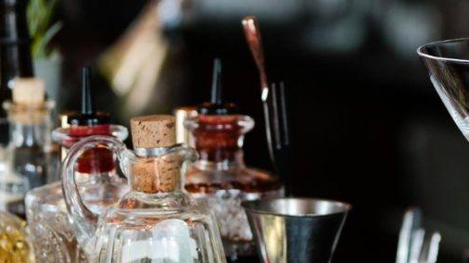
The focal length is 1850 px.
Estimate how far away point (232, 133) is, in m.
1.11
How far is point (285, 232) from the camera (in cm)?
104.2
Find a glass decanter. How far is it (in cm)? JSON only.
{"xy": [58, 223], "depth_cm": 108.7}
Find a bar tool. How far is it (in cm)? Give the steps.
Location: (271, 103)
Edges: (250, 15), (290, 194)
Size in the image = √((290 − 250)² + (194 − 15)²) = 183 px
Physical size ≈ 10.9 cm
Distance = focal length × physical size / size in the image = 1850 × 10.9 / 183 = 110.2 cm
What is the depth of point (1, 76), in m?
1.33
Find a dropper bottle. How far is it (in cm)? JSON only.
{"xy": [230, 186], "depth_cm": 110.8}
